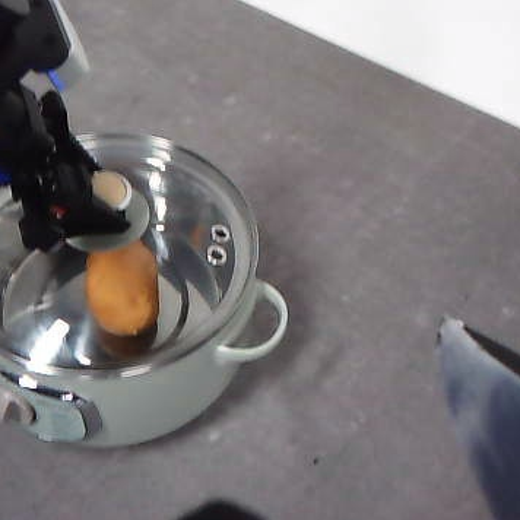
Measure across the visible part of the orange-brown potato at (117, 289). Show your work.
Real size: about 5.8 cm
Edges: (87, 291), (157, 287)
Size in pixels = sqrt((157 - 87)^2 + (291 - 287)^2) = 70 px
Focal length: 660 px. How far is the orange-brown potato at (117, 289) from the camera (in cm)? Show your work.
Distance from the camera = focal length * real size / size in pixels = 660 * 5.8 / 70 = 54.7 cm
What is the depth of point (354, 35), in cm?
92.7
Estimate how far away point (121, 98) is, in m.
0.844
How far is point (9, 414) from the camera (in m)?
0.484
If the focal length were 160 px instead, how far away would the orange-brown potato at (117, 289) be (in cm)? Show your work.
Distance from the camera = focal length * real size / size in pixels = 160 * 5.8 / 70 = 13.3 cm
